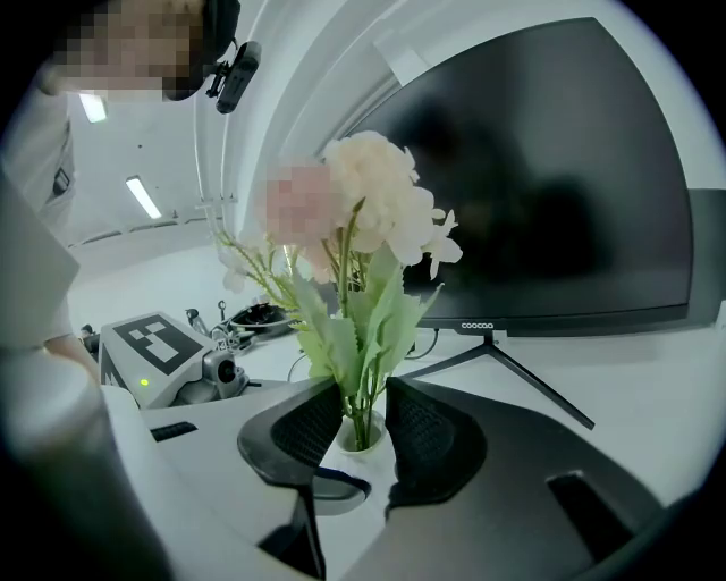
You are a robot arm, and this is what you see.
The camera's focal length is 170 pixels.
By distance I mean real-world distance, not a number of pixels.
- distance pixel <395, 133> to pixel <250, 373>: 27.2 inches
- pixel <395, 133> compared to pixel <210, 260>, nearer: pixel <395, 133>
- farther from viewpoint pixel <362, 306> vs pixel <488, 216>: pixel <488, 216>
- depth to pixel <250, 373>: 18.0 inches
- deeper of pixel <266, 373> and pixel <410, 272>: pixel <266, 373>
